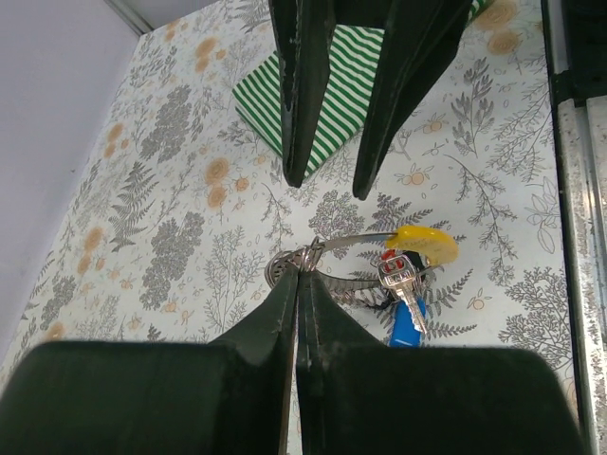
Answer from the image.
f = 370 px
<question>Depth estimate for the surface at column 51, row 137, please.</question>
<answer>roughly 0.646 metres</answer>
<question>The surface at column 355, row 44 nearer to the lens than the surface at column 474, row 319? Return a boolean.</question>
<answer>false</answer>
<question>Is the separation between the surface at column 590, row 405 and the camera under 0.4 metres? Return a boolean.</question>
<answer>true</answer>
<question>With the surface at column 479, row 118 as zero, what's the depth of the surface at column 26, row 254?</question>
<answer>roughly 0.270 metres</answer>
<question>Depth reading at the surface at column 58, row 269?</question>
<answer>roughly 0.572 metres</answer>
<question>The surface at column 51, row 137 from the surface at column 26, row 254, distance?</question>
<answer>roughly 0.209 metres</answer>
